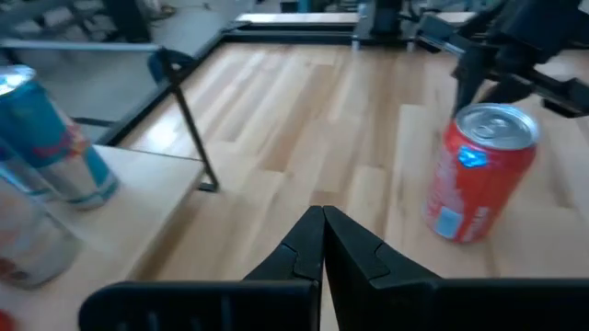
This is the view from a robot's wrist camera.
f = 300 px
Next: overall length of the red canned beverage at (488,150).
A. 204 millimetres B. 130 millimetres
B.
Looking at this photo, is the white-and-blue can at (40,132) or the red canned beverage at (488,150) farther from where the picture was taken?
A. the white-and-blue can B. the red canned beverage
A.
Width of the red canned beverage at (488,150) please.
A. 32 millimetres B. 62 millimetres
B.
How far is the silver can at (40,246) to the red canned beverage at (488,150)?
A. 2160 millimetres B. 354 millimetres C. 647 millimetres D. 1182 millimetres
B.
